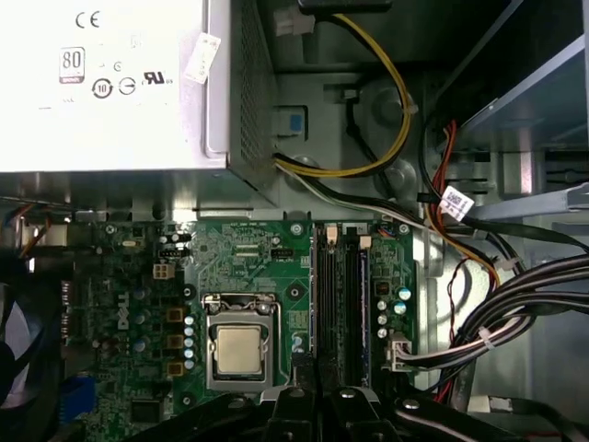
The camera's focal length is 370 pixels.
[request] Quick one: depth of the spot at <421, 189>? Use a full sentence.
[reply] The camera is separated from the spot at <421, 189> by 25 centimeters.
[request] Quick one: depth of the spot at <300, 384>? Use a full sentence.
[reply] The camera is separated from the spot at <300, 384> by 12 centimeters.
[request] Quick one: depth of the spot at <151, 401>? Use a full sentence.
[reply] The camera is separated from the spot at <151, 401> by 25 centimeters.
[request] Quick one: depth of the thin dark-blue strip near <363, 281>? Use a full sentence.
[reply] The camera is separated from the thin dark-blue strip near <363, 281> by 24 centimeters.
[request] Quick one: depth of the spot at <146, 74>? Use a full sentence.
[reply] The camera is separated from the spot at <146, 74> by 11 centimeters.
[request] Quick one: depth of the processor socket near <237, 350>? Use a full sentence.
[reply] The camera is separated from the processor socket near <237, 350> by 24 centimeters.
